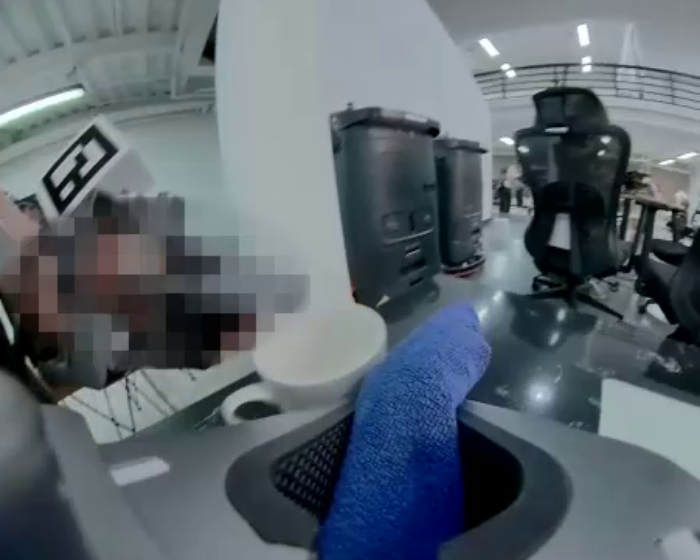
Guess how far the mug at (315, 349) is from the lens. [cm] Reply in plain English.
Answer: Depth: 13.0 cm.
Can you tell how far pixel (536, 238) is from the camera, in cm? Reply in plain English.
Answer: About 88.9 cm from the camera.
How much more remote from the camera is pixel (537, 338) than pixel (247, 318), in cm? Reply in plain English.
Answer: The gap is 5.4 cm.
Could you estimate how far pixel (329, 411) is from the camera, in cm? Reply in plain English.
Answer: The camera is 8.3 cm from pixel (329, 411).
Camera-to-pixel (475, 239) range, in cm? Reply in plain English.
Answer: It's 164.1 cm away.
